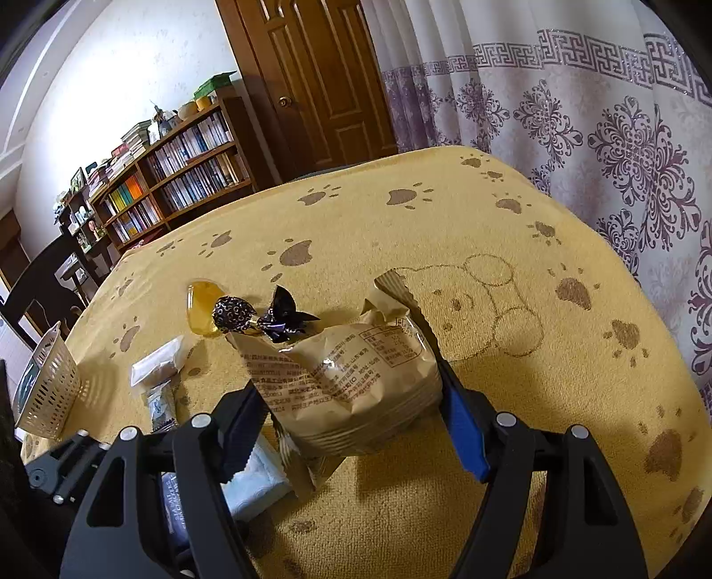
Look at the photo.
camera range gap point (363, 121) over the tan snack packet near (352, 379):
127.8 centimetres
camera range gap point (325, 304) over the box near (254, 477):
10.1 centimetres
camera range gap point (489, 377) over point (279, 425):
5.0 centimetres
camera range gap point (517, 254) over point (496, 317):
3.4 centimetres
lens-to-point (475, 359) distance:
14.5 centimetres
